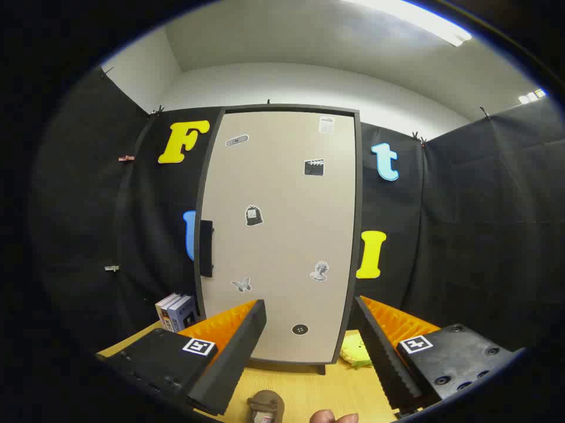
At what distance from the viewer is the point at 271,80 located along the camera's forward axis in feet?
3.450

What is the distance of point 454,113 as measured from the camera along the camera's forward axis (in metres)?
1.116

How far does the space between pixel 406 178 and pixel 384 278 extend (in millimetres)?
731

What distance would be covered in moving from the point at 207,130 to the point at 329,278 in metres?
1.016

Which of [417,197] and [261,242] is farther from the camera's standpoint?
[417,197]

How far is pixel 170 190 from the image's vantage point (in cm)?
90.4

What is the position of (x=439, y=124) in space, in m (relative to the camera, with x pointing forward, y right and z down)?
(1.091, 1.318, -0.911)

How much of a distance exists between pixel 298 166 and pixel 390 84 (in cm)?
160.0

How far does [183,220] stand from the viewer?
2.942 ft

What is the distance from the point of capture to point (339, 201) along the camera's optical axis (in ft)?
1.372

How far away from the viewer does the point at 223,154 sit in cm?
46.2

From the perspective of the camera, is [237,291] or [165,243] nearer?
[237,291]

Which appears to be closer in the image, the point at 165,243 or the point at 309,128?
the point at 309,128

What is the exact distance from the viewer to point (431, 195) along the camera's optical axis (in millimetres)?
856

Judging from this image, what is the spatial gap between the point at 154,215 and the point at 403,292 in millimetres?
1565

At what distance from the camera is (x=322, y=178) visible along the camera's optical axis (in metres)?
0.428

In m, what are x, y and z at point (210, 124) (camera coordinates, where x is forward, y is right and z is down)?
(0.933, -0.423, -0.560)

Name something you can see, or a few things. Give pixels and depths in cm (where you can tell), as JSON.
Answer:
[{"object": "dark rectangular pull handle", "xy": [205, 248], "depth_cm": 43.1}, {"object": "small brown shoe", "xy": [265, 406]}, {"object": "light wooden tabletop", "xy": [305, 390]}]
